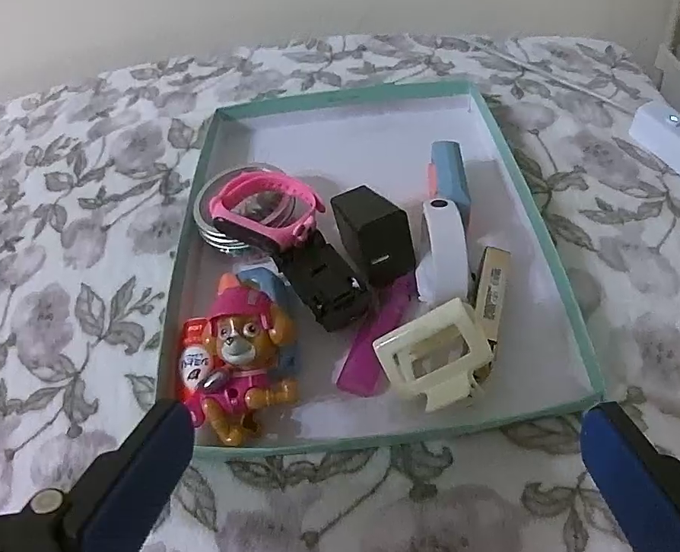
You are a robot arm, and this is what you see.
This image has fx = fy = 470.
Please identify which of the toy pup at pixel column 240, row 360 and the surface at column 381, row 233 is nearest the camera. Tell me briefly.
Looks like the toy pup at pixel column 240, row 360.
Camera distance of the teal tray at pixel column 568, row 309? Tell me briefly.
Close to 24.0 cm.
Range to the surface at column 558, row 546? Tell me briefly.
Approximately 18.5 cm.
